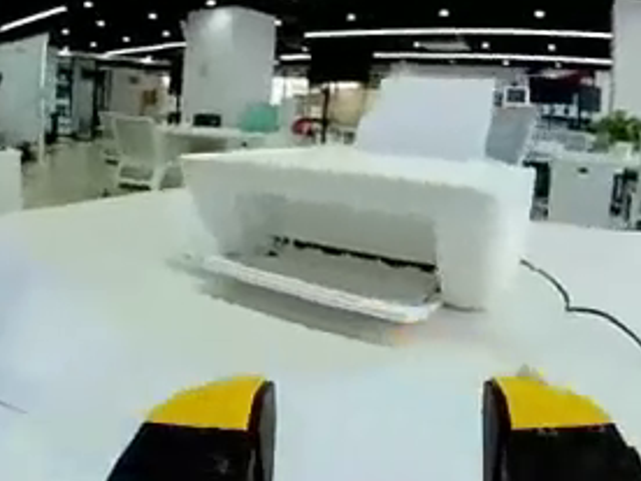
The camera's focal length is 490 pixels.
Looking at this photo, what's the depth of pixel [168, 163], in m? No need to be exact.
about 3.48 meters

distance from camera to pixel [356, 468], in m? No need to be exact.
about 0.28 meters

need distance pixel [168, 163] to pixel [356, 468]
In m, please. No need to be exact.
about 3.47 meters

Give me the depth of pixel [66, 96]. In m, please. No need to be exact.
about 4.97 meters

